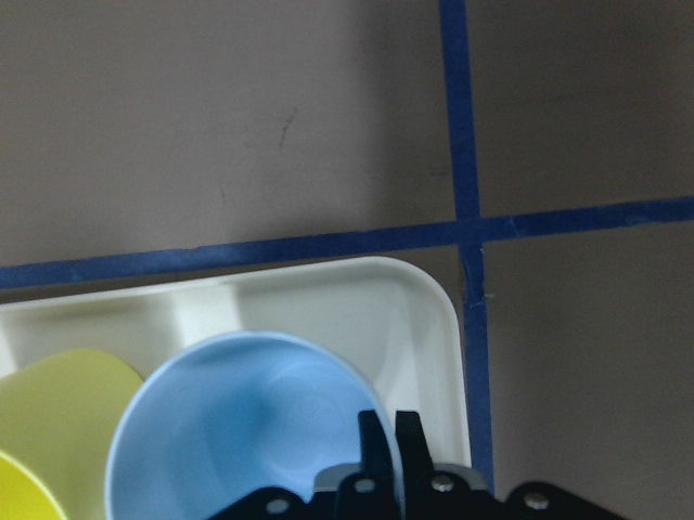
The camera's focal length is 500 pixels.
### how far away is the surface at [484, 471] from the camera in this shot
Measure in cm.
Roughly 23.7 centimeters

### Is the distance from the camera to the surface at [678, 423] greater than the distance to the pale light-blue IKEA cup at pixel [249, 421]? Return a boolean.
True

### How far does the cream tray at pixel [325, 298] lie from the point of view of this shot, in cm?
Roughly 21.6 centimeters

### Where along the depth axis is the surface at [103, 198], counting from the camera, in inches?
Roughly 8.3 inches

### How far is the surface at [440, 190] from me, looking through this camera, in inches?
Roughly 8.2 inches

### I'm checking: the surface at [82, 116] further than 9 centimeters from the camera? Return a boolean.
True

